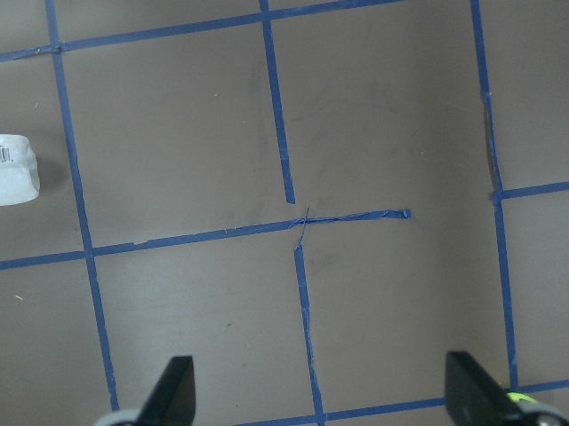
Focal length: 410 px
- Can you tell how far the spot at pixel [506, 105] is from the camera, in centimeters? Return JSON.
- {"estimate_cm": 47.0}
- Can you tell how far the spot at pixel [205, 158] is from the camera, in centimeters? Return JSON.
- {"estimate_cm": 47.6}
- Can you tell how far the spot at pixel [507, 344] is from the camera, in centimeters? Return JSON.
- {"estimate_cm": 49.0}
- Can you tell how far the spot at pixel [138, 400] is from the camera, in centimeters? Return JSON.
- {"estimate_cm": 49.6}
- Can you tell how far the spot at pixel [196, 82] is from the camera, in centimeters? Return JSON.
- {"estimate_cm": 47.0}
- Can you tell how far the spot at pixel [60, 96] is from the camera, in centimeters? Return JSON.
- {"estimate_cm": 47.2}
